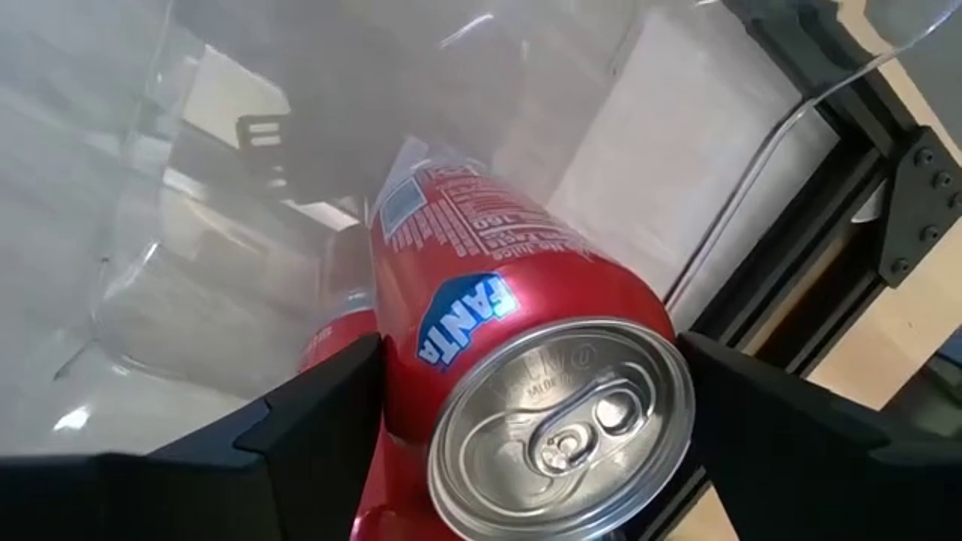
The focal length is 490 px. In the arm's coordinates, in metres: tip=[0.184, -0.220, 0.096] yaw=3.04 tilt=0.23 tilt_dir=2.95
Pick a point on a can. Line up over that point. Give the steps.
Can: at (538, 397)
Where the gripper would land: (537, 353)
Gap right in the picture ≈ -0.006 m
Gap up in the picture ≈ 0.004 m
Picture right, in the arm's axes = (cos(yaw), sin(yaw)) = (cos(3.04), sin(3.04)) = (-0.995, 0.101)
Picture up, in the arm's axes = (-sin(yaw), cos(yaw)) = (-0.101, -0.995)
Move = gap right · picture right + gap up · picture up = -0.006 · (-0.995, 0.101) + 0.004 · (-0.101, -0.995) = (0.006, -0.005) m
New position = tip + move = (0.184, -0.220) + (0.006, -0.005) = (0.190, -0.225) m
Length of the move = √(0.006² + (-0.005)²) = 0.008 m
Lined up to begin with (within 0.02 m)? 0.008 < 0.02, so yes
